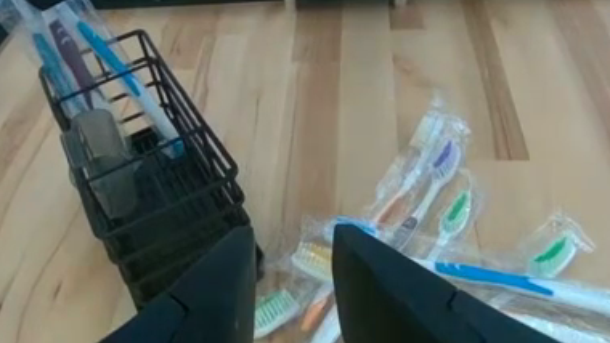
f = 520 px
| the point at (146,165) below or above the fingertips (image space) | Above |
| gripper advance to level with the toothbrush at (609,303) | 13.1 cm |
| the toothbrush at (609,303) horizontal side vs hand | Right |
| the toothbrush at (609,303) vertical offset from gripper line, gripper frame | Down: 11.4 cm |
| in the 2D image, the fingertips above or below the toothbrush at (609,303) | Above |
